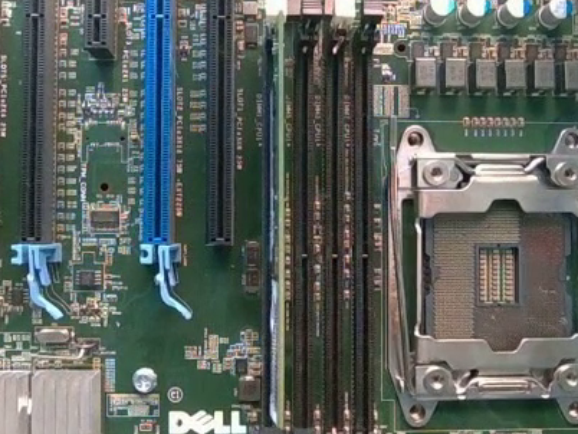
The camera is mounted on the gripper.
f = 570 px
(1) Compute the depth of the surface at (532, 29) in camera coordinates.
A. 325 mm B. 206 mm C. 809 mm D. 512 mm
Solution: B
(2) At what distance from the camera does the surface at (393, 256) appear?
A. 26 mm B. 52 mm C. 101 mm D. 196 mm
Solution: D
(3) At what distance from the camera does the surface at (506, 82) appear?
A. 85 mm B. 130 mm C. 199 mm
Solution: C
(4) Can you estimate how far the surface at (532, 29) is from the surface at (132, 394)?
A. 190 mm B. 92 mm
Solution: A
